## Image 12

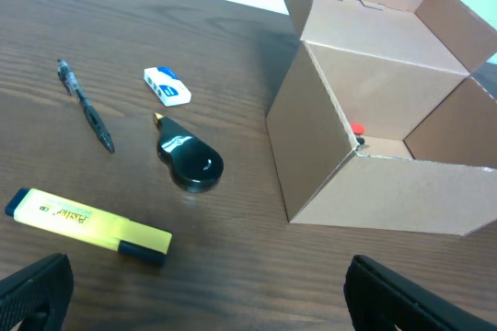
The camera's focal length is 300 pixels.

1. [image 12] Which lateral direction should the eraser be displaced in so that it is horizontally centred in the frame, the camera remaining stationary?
right
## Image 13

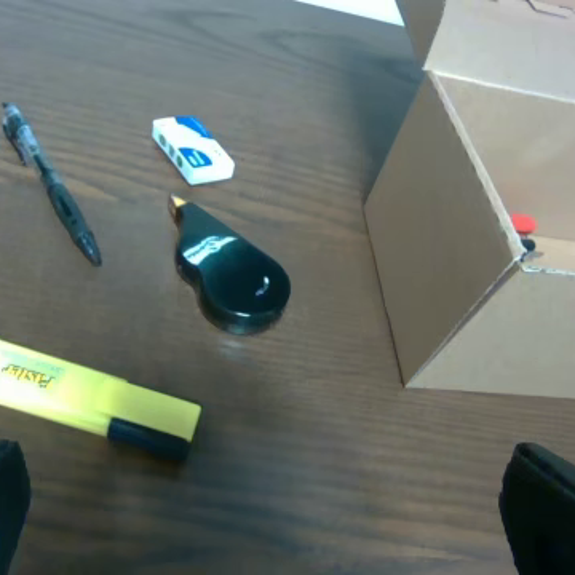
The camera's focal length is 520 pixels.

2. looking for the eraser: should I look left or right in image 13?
left
